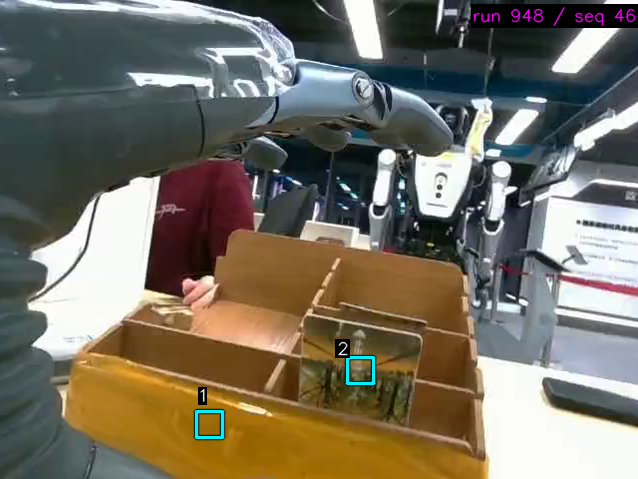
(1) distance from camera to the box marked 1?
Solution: 200 mm
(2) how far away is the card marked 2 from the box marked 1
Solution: 74 mm
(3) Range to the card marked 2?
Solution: 196 mm
